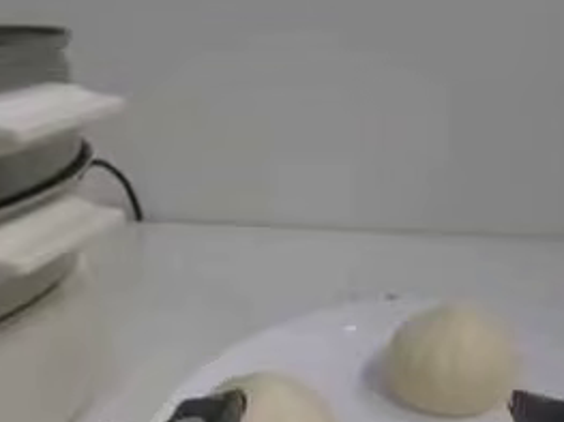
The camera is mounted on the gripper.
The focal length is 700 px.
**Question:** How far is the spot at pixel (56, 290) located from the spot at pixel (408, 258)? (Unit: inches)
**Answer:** Somewhere around 13.6 in.

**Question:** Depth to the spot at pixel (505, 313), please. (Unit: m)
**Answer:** Depth: 0.514 m.

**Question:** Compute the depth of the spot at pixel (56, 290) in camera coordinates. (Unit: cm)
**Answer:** The camera is 38.7 cm from the spot at pixel (56, 290).

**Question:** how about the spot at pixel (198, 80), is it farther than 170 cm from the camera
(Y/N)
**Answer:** N

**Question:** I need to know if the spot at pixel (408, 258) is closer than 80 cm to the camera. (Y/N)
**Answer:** Y

